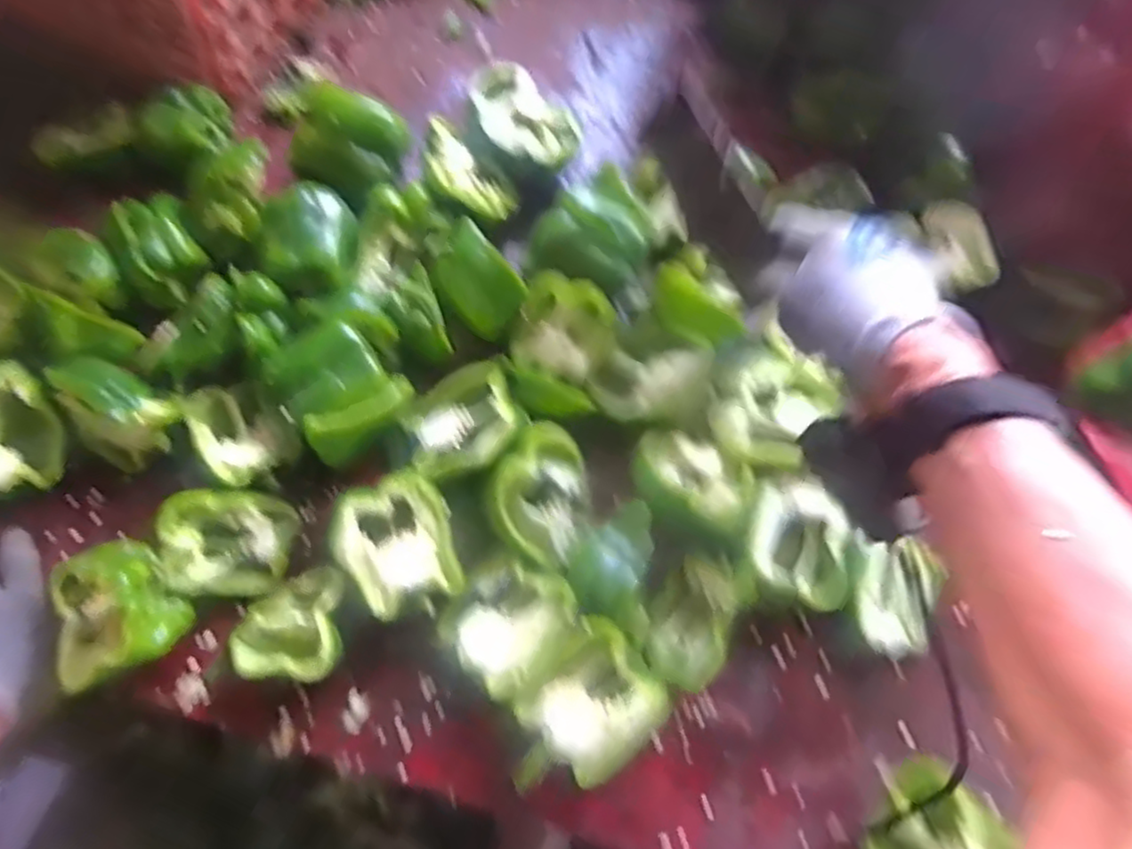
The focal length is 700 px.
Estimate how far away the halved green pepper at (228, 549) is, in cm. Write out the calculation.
Edges: (154, 528), (301, 528)
Physical span ≈ 10.1 cm
Apparent span = 301 - 154 = 147 px
Depth = focal length * physical span / apparent span = 700 * 10.1 / 147 = 48.1 cm
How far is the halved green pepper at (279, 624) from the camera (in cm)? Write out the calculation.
Edges: (227, 642), (342, 643)
Physical span ≈ 7.7 cm
Apparent span = sqrt((342 - 227)^2 + (643 - 642)^2) = 115 px
Depth = focal length * physical span / apparent span = 700 * 7.7 / 115 = 46.9 cm
